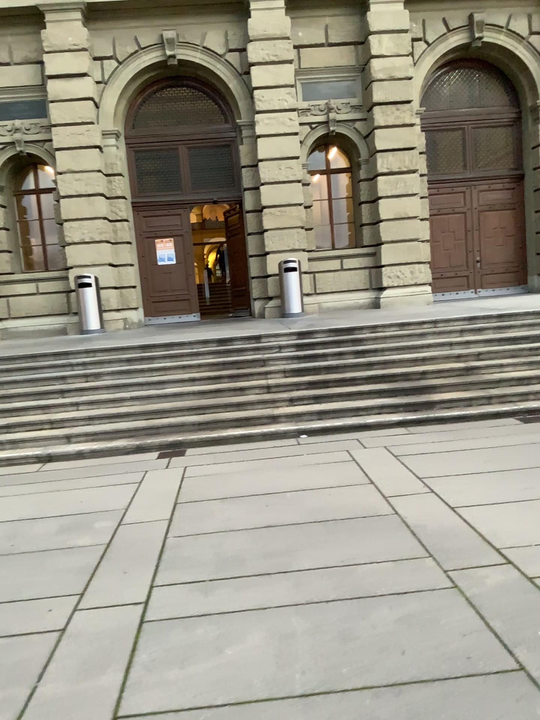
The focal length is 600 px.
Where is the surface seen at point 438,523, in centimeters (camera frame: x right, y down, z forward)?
(116, 117, 408)

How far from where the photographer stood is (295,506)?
4609 mm

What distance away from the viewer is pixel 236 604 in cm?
319

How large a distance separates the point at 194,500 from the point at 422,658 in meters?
2.61

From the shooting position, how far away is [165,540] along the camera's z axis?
4145 millimetres

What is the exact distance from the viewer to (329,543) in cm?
390

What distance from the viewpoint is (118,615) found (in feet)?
10.4

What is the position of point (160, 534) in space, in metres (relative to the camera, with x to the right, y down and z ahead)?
(-0.77, 1.30, 4.25)

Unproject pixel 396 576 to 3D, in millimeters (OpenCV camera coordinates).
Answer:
(721, 1267, 3371)

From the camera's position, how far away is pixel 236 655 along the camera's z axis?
2730mm

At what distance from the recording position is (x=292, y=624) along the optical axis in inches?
116

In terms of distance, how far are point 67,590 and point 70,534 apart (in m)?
0.90

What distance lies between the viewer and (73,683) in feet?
8.65

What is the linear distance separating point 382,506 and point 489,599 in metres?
1.45

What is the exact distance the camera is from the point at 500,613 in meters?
2.91
